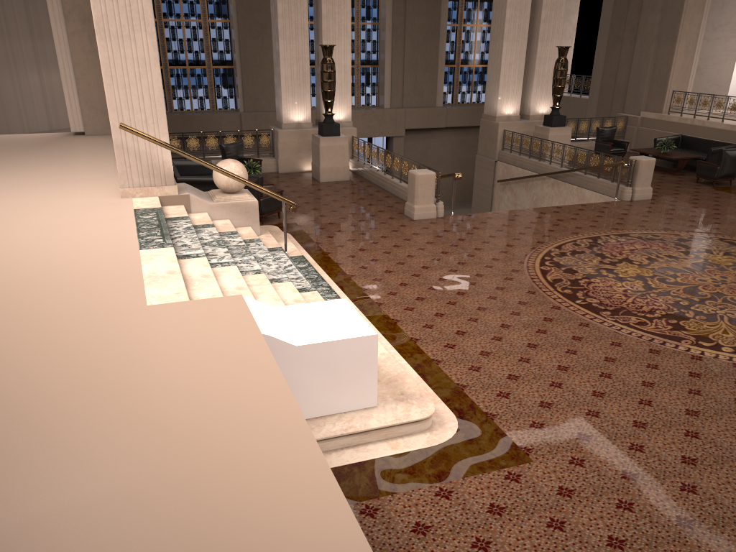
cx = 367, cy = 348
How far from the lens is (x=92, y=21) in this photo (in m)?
12.9

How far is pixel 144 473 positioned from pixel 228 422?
0.57m

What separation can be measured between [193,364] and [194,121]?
718 inches

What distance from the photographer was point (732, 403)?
224 inches

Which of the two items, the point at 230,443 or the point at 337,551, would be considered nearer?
the point at 337,551

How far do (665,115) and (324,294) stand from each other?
562 inches

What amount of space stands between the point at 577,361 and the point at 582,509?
232 cm

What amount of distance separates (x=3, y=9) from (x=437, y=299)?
17812 mm

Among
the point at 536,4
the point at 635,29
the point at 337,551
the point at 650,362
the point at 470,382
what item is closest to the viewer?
the point at 337,551

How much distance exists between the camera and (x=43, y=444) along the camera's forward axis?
335cm

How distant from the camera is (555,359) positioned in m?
6.45

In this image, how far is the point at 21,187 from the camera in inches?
354

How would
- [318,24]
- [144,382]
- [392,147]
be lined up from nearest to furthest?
[144,382] < [318,24] < [392,147]

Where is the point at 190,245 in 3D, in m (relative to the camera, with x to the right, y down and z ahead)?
(-1.98, -1.15, 7.05)

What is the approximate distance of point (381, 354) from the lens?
20.2 ft

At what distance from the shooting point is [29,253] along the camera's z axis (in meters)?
6.29

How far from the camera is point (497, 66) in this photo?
16458 mm

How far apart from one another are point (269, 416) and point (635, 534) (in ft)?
8.30

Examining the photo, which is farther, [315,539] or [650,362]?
[650,362]

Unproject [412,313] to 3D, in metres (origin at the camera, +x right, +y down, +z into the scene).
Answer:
(0.52, -0.42, 7.50)

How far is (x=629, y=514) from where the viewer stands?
4.34 meters

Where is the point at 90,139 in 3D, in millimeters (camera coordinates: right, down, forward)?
(-5795, -4358, 13211)

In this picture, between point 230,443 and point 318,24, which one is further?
point 318,24
